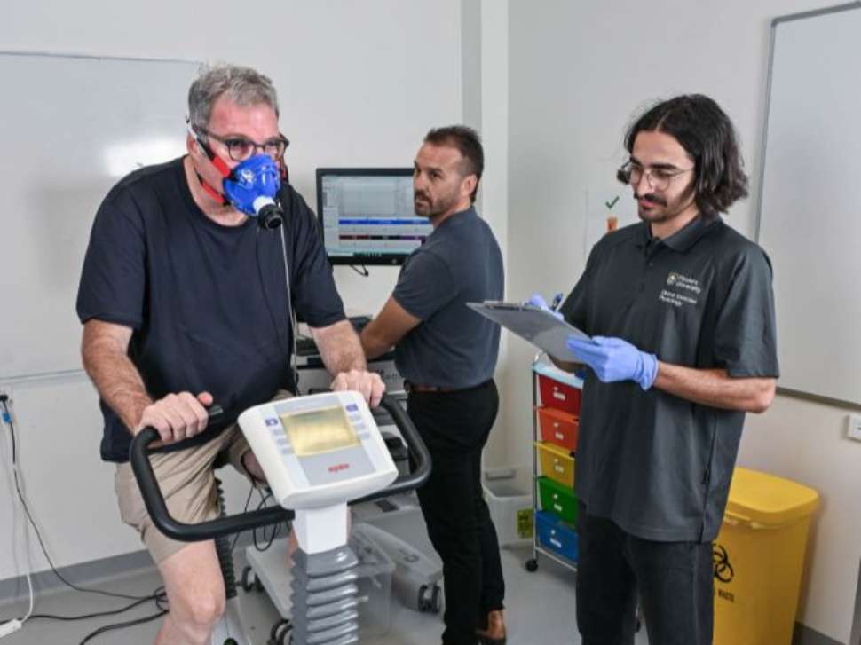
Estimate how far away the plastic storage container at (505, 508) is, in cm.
323.4
